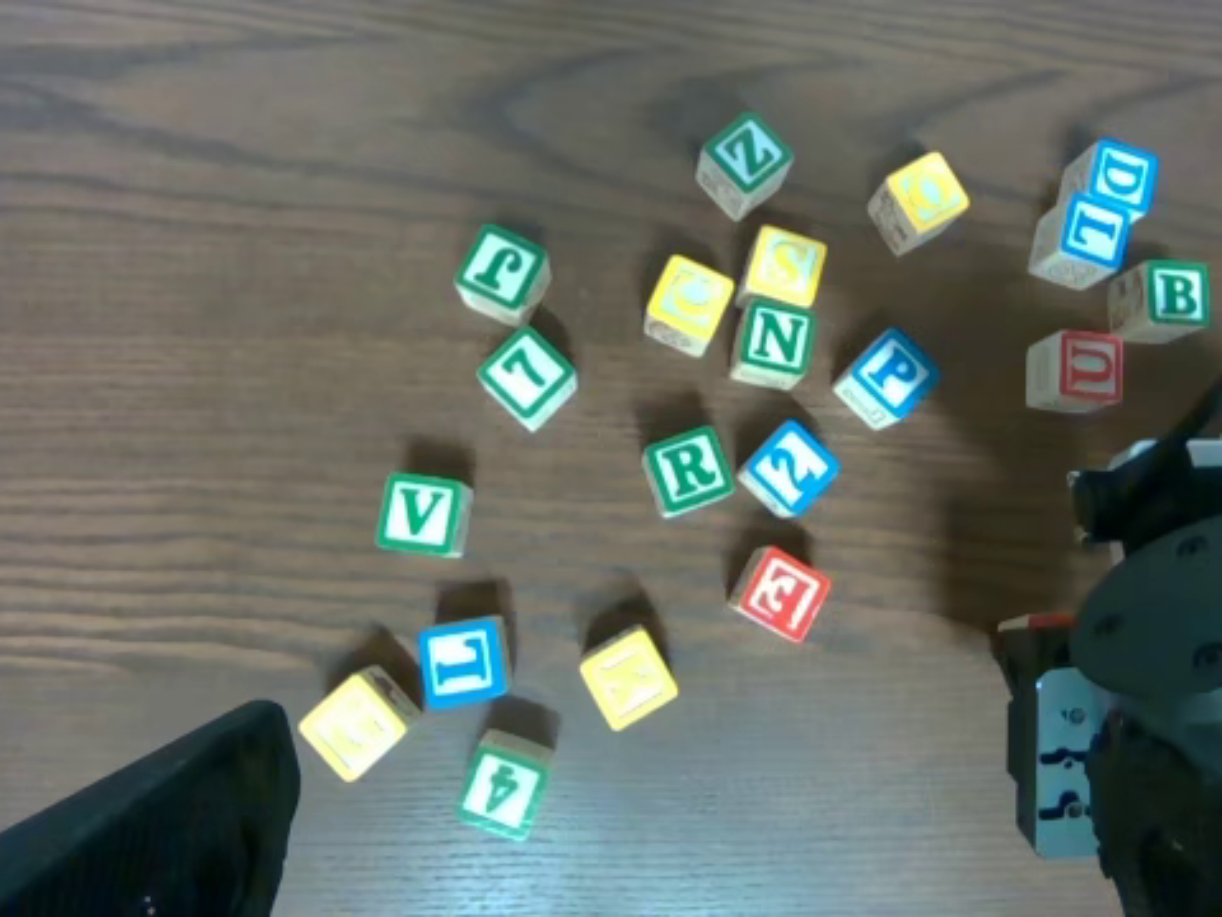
**Judging by the photo, is the yellow cube near (625, 671) more to the left or more to the right than the yellow-faced cube near (360, 722)?
a) right b) left**
a

**Looking at this image, is the yellow cube near (625, 671) narrow enough for a gripper whose fingers open to 2 inches?
a) No b) Yes**
b

